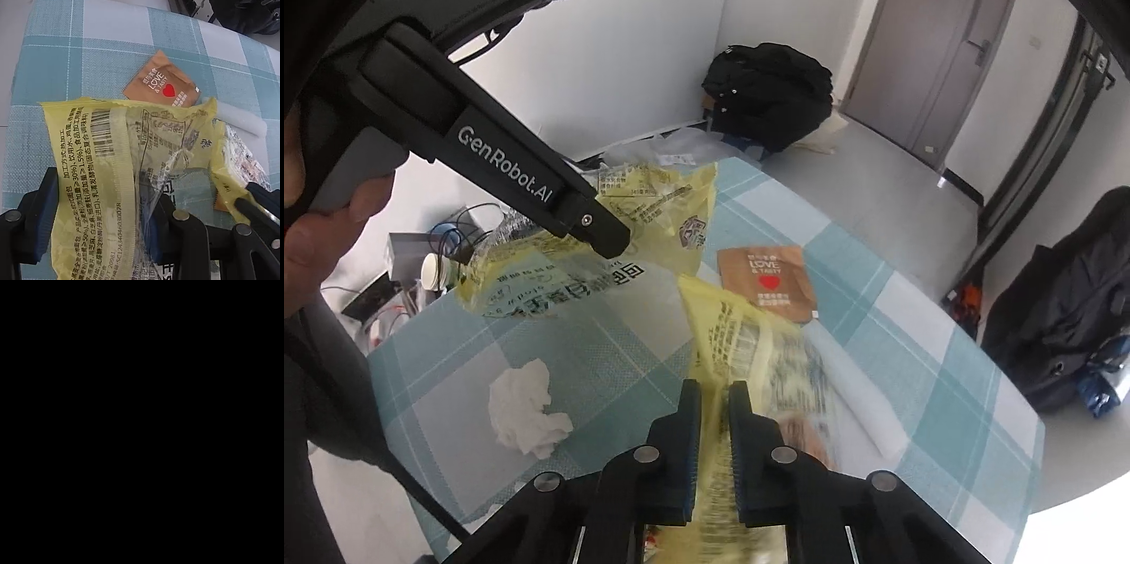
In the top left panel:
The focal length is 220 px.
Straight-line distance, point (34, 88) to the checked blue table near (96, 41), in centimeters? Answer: 7.7 cm
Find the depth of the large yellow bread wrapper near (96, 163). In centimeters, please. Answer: 10.7 cm
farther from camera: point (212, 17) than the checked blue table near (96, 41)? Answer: yes
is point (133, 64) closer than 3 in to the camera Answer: no
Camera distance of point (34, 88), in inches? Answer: 6.4 in
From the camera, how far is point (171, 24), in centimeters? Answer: 23.2 cm
